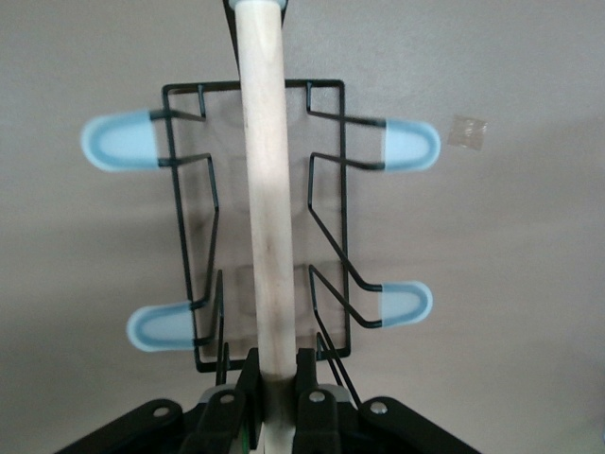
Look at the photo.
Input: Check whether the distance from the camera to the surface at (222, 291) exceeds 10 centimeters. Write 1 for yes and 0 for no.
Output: 1
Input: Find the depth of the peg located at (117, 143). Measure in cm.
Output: around 12.5 centimeters
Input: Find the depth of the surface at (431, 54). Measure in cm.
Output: around 28.4 centimeters
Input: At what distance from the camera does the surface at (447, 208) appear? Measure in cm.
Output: around 31.3 centimeters
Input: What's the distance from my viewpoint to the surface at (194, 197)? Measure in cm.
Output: around 29.3 centimeters
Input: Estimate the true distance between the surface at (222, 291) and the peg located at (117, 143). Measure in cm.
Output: around 20.2 centimeters
